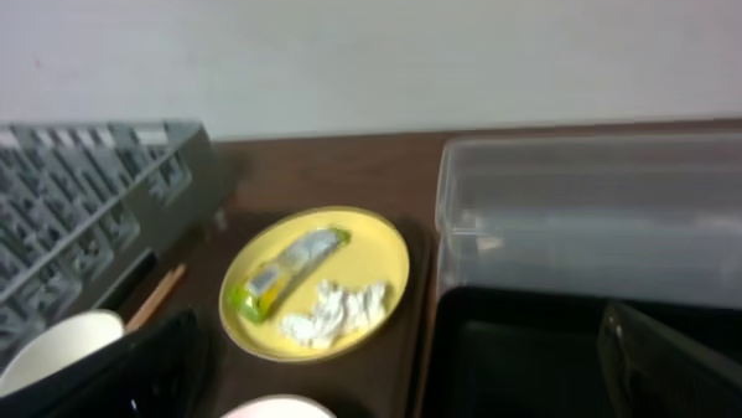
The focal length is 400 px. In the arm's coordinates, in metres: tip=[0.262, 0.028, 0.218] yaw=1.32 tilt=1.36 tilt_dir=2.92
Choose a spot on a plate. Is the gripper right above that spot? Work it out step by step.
Plate: pixel (385, 251)
Spot straight below the gripper: below the picture
Offset right in the picture: about -0.041 m
Offset up in the picture: about 0.246 m
Picture right, in the arm's axes = (cos(yaw), sin(yaw)) = (cos(1.32), sin(1.32)) = (0.248, 0.969)
Picture up, in the arm's axes = (-sin(yaw), cos(yaw)) = (-0.969, 0.248)
Move = offset right * picture right + offset up * picture up = -0.041 * (0.248, 0.969) + 0.246 * (-0.969, 0.248) = (-0.249, 0.021) m
Goal = tip + move = (0.262, 0.028) + (-0.249, 0.021) = (0.013, 0.049) m
Distance to move = sqrt((-0.249)^2 + 0.021^2) = 0.250 m
Lined up (within 0.02 m)? 0.250 >= 0.02, so no
